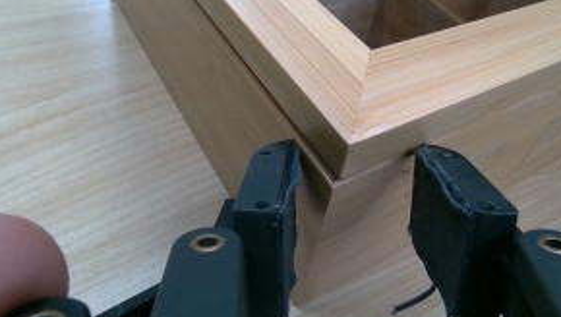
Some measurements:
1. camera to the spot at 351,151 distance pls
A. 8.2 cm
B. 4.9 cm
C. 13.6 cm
A. 8.2 cm
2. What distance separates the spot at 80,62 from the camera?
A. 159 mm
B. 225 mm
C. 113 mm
B. 225 mm
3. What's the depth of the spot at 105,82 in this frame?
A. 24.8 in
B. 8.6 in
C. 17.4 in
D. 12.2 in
B. 8.6 in
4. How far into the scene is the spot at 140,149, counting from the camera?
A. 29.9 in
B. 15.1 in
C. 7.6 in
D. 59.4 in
C. 7.6 in
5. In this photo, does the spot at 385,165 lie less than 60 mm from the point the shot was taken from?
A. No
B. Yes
A. No
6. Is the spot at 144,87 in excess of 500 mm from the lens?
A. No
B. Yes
A. No
